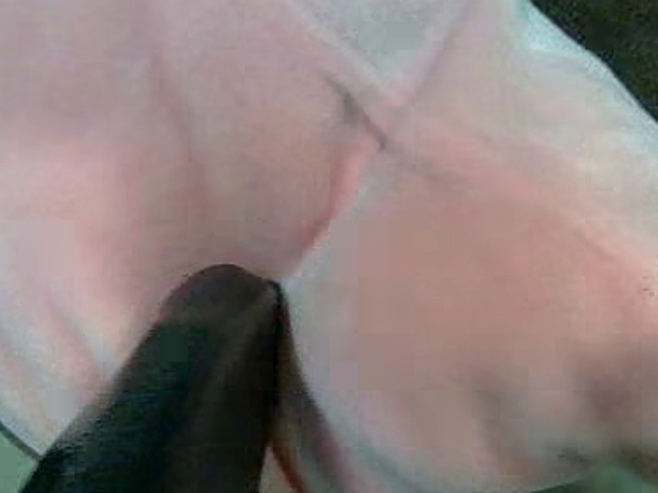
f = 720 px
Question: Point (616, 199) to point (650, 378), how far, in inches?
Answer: I'd say 0.7 inches.

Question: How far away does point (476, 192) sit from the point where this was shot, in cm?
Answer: About 7.2 centimetres.

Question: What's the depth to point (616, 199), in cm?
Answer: Somewhere near 6.6 centimetres.

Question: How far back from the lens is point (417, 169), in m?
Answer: Maybe 0.078 metres.

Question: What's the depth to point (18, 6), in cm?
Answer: Depth: 10.3 centimetres.

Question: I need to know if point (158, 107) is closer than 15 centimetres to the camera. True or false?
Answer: True

